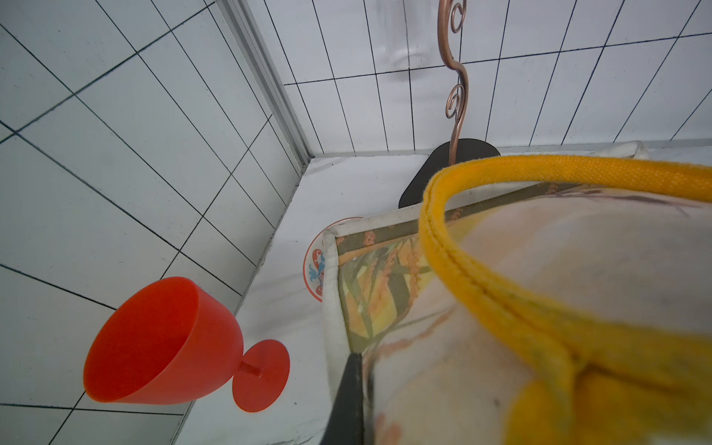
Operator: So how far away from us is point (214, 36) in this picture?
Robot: The depth is 362 mm.
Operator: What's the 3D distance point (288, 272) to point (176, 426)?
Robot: Straight line: 218 mm.
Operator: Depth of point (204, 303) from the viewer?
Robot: Point (204, 303) sits about 194 mm away.
